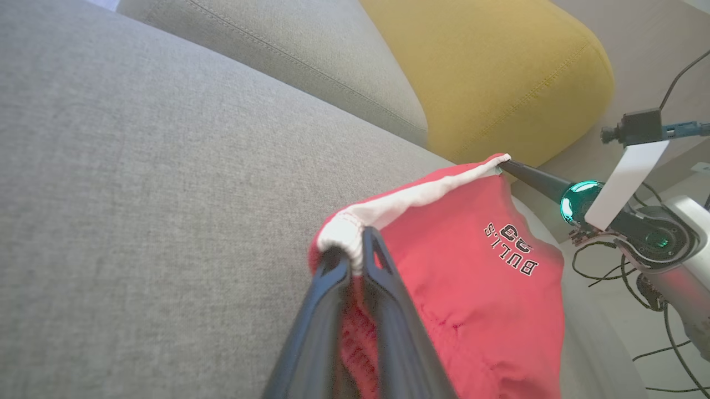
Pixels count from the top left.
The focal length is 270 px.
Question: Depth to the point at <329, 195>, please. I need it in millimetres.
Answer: Roughly 173mm.

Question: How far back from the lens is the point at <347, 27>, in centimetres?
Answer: Roughly 55.4cm.

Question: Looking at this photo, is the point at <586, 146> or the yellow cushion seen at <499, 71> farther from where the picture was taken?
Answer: The point at <586, 146>.

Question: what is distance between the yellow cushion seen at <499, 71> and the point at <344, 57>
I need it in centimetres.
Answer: Roughly 33.9cm.

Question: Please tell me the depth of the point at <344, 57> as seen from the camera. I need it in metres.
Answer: Roughly 0.464m.

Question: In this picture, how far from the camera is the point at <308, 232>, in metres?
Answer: Roughly 0.144m.

